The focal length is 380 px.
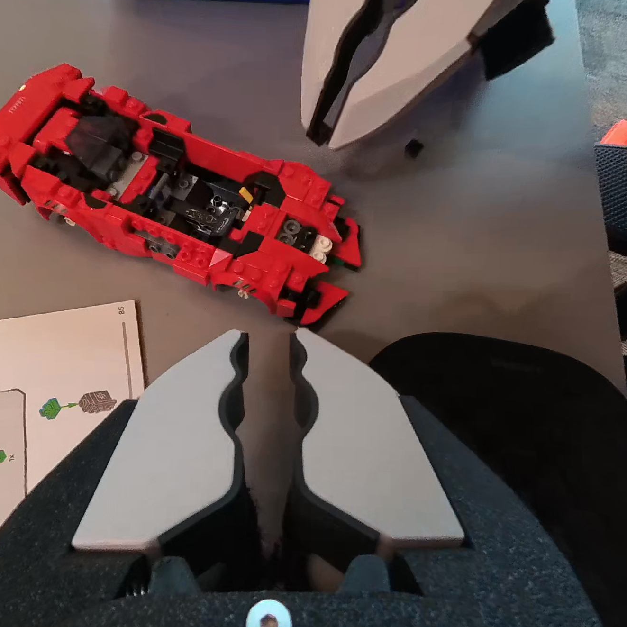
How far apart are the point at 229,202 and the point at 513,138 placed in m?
0.177

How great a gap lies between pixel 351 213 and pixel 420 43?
7.8 centimetres

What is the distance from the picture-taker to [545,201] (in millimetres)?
241

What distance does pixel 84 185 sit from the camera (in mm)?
166

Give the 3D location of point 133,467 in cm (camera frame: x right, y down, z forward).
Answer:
(-3.7, 3.1, 7.0)

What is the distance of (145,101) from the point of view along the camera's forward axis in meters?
0.223

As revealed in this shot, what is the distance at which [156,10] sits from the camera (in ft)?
0.840

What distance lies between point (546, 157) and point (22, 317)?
29.6 centimetres

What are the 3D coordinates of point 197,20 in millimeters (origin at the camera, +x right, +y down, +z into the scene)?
(-77, -181, 258)

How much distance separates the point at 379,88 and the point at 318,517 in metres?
0.151

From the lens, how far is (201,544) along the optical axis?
6.2cm

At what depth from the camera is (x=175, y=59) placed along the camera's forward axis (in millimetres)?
241

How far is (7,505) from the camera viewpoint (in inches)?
4.95

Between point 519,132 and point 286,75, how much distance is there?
0.143 metres

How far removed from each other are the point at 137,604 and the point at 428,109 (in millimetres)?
280

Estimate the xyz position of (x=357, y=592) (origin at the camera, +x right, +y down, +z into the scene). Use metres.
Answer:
(0.006, 0.041, 0.052)

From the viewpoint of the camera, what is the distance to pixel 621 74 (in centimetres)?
156.4

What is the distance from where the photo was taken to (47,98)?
17.1 cm
